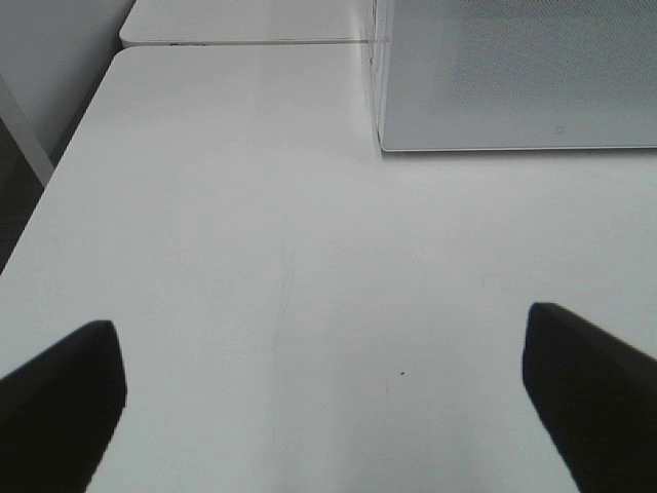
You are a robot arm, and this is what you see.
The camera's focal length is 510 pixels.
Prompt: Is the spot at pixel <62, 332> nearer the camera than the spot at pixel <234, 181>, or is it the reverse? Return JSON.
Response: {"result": "spot at pixel <62, 332>"}

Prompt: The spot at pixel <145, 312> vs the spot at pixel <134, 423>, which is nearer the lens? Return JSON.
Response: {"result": "spot at pixel <134, 423>"}

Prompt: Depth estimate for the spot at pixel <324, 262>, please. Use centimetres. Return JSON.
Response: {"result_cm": 45.1}

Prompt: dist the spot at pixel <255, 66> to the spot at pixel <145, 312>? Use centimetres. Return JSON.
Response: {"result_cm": 37.5}

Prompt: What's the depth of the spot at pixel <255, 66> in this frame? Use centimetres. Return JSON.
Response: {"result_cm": 66.5}

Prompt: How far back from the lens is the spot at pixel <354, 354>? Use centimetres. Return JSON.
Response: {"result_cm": 39.1}

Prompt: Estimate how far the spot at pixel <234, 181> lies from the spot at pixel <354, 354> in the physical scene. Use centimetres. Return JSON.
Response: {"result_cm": 22.8}

